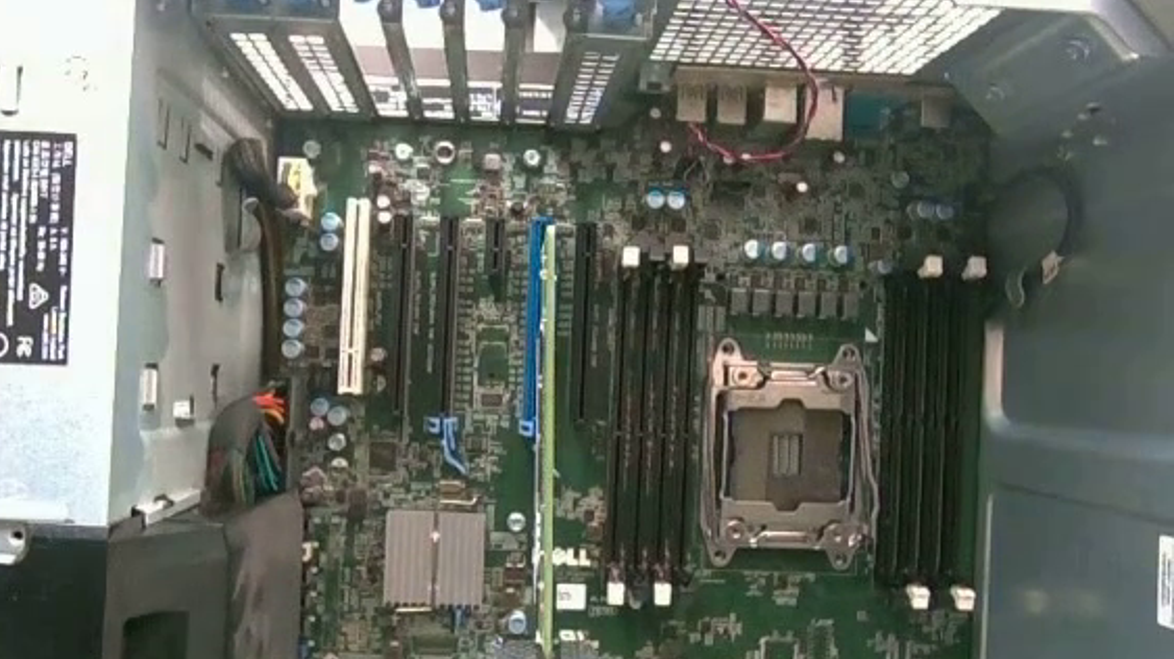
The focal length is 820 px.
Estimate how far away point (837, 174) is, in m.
0.377
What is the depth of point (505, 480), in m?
0.372
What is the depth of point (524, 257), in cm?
37.3
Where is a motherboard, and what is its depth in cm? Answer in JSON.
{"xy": [597, 365], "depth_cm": 37.2}
